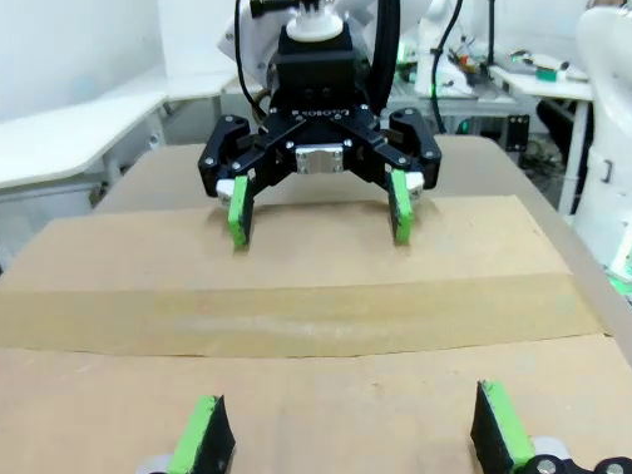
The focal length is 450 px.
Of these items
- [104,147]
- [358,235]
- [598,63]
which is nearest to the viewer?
[358,235]

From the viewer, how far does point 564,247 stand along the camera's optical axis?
0.427 m

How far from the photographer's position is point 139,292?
0.217 m

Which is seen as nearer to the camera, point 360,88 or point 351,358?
point 351,358

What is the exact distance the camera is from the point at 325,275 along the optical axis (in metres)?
0.234

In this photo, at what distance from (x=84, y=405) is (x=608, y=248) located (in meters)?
0.686

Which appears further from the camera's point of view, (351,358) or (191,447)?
(351,358)

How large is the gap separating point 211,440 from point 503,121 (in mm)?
1672

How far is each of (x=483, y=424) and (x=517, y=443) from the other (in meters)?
0.020

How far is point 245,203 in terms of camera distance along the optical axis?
0.259 meters

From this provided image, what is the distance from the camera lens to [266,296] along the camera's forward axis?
222mm

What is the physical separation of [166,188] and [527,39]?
299.2cm

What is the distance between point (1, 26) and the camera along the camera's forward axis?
1.271m

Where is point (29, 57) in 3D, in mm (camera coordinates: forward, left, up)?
(1474, 1143, 738)

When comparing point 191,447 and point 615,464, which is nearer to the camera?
point 615,464

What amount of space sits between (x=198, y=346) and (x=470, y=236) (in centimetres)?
16.4

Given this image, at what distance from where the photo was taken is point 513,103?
1487mm

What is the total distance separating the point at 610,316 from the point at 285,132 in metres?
0.309

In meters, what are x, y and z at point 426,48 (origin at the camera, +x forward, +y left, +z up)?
(1.554, -0.408, 0.701)

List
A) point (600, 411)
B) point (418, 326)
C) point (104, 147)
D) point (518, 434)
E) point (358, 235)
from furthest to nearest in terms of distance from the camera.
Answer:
1. point (104, 147)
2. point (358, 235)
3. point (418, 326)
4. point (600, 411)
5. point (518, 434)

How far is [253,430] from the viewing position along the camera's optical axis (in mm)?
143

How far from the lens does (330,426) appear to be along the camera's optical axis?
144mm

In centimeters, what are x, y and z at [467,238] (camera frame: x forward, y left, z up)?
(25.4, -8.8, -0.1)
